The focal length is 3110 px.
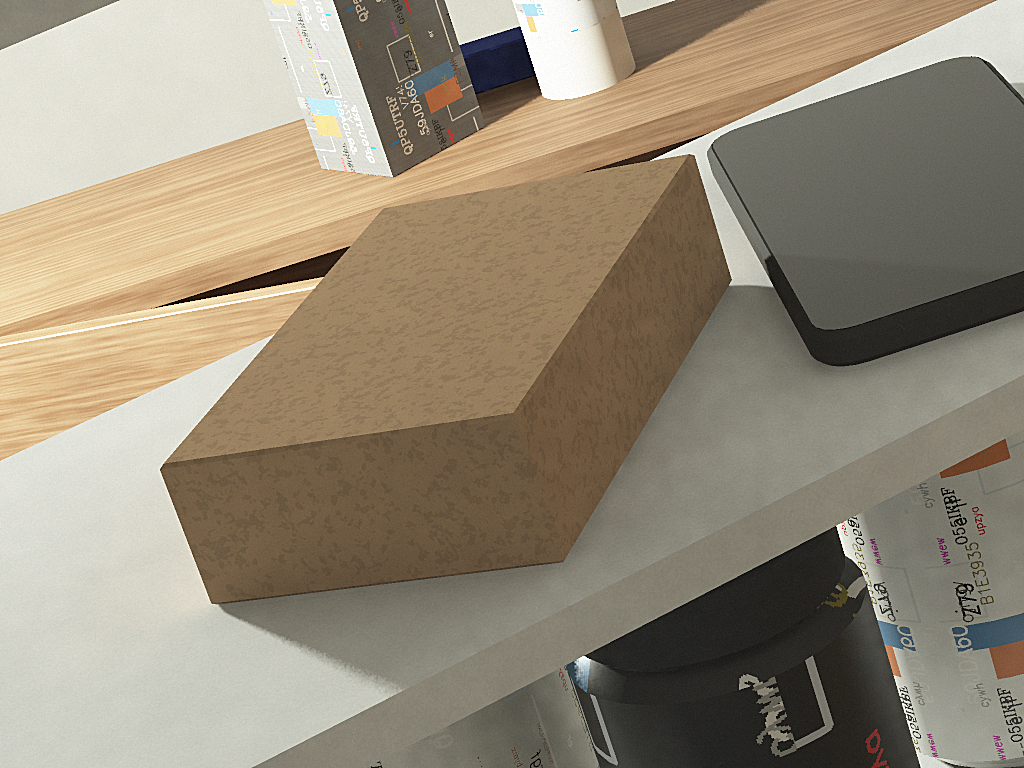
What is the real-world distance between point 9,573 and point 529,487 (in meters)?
0.14

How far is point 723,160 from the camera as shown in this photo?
2.449ft

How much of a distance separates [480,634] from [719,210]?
19.7 cm

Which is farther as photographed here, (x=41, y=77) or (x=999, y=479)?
(x=41, y=77)

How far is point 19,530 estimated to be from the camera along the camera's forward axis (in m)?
0.69

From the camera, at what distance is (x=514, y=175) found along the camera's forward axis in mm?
1807

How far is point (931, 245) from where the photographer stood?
0.66m

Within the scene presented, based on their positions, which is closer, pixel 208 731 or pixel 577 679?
pixel 208 731

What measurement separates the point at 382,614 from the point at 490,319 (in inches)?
2.72

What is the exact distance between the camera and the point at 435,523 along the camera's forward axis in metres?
0.59

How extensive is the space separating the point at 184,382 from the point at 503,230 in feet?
0.36

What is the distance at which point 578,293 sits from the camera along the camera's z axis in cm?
62.4

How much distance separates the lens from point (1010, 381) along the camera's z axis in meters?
0.60

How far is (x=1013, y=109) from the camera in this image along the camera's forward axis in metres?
0.72

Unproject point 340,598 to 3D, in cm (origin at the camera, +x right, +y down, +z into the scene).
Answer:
(-3.3, 4.2, 60.5)

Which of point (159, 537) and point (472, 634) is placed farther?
point (159, 537)

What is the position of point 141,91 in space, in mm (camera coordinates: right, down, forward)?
(-366, -289, 3073)
